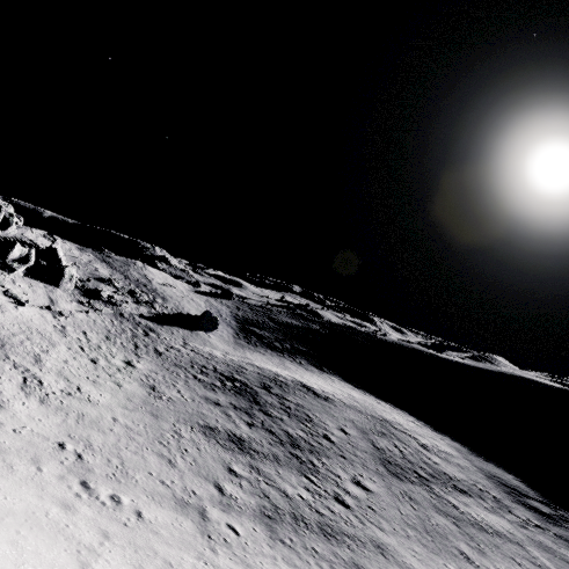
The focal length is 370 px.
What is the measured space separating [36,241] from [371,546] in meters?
49.0

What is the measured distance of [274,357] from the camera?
175 ft

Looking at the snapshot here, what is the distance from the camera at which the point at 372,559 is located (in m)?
15.9

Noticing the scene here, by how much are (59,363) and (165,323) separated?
2356 cm

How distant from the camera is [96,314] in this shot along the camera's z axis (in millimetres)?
38815

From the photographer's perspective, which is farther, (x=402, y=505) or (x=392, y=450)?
(x=392, y=450)

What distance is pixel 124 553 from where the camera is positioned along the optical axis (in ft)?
34.4

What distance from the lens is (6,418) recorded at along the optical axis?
1567cm

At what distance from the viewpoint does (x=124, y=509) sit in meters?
13.0

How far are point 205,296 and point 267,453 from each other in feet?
177

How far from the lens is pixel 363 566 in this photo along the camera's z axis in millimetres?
15218

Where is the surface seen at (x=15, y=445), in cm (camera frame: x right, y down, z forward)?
(-1004, 607, 1396)

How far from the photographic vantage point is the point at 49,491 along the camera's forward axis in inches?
476

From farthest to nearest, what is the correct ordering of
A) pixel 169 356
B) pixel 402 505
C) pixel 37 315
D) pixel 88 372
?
1. pixel 169 356
2. pixel 37 315
3. pixel 88 372
4. pixel 402 505

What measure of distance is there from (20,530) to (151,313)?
134 ft

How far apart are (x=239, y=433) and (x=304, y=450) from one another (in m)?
4.57

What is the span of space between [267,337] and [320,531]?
45.9 metres

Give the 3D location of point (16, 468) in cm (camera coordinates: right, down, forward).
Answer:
(-897, 623, 1252)

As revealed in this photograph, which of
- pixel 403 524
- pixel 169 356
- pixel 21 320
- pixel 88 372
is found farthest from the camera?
pixel 169 356

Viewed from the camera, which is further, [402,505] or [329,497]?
[402,505]

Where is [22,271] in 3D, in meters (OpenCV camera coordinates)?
(-25.52, -1.11, 36.68)

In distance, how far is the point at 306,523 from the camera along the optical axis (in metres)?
17.0
